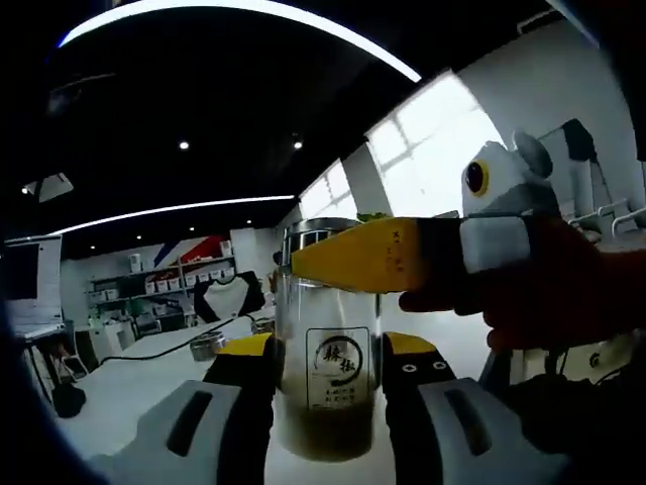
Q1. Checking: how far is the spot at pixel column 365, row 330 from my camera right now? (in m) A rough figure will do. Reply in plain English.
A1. The spot at pixel column 365, row 330 has a depth from the camera of 0.08 meters.

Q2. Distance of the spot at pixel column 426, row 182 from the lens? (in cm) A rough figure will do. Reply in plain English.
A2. From where the picture was taken, the spot at pixel column 426, row 182 is about 232 centimeters away.

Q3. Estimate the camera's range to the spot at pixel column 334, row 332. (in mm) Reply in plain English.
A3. The spot at pixel column 334, row 332 is at a depth of 82 millimeters.

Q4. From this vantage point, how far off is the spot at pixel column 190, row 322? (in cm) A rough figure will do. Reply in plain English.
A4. The depth of the spot at pixel column 190, row 322 is 317 centimeters.

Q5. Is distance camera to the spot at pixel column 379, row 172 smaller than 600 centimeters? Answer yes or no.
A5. Yes

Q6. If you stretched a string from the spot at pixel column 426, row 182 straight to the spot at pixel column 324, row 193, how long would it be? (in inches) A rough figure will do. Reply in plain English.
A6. The straight-line distance between the spot at pixel column 426, row 182 and the spot at pixel column 324, row 193 is 83 inches.

